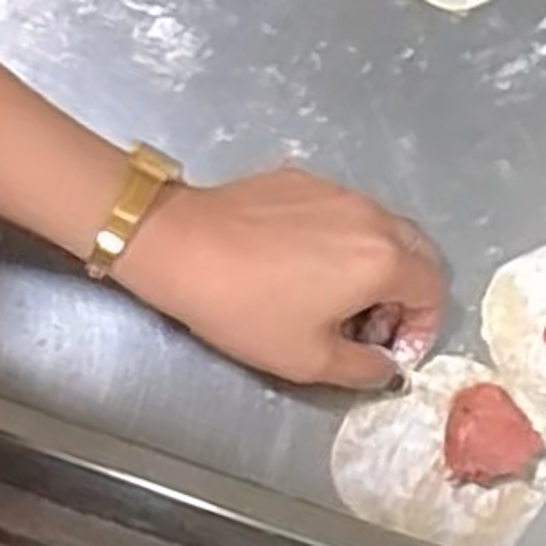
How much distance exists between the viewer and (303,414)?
51.0 centimetres

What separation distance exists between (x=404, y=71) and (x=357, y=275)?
13.0 cm

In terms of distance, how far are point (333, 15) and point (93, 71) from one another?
4.35 inches

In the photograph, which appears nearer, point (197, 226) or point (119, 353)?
point (197, 226)

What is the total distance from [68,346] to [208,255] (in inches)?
4.00

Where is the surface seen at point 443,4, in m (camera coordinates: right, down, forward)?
(0.076, -0.121, 0.555)

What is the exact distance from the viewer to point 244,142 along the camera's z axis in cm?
53.6

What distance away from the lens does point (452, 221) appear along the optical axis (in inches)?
20.84

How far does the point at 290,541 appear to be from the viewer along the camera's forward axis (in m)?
0.453

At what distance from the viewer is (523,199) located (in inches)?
21.03

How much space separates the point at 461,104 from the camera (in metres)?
0.543

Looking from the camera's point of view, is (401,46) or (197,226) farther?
(401,46)

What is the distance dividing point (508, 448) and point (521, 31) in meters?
0.186

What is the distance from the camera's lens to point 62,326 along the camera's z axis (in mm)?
512

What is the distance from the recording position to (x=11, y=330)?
512 millimetres

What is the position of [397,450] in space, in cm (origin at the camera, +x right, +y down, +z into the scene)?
(5.0, 7.2, 50.8)

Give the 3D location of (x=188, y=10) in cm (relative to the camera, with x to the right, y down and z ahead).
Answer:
(-3.8, -11.8, 54.7)

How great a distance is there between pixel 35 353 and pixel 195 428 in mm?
74

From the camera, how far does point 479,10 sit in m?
0.552
